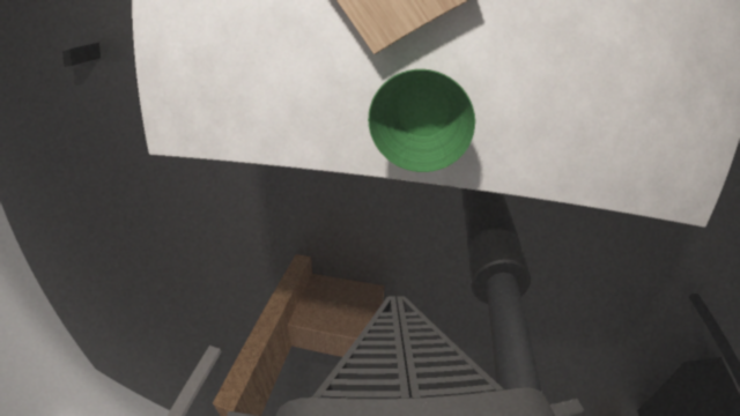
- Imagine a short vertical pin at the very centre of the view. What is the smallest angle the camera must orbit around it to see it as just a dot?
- 31 degrees
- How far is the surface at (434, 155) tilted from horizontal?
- 65 degrees
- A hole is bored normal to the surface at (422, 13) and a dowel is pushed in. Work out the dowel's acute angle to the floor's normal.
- 0 degrees
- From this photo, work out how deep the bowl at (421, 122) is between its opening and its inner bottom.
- 2 in
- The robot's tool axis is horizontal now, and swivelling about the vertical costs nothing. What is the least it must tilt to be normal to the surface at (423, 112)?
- 90 degrees
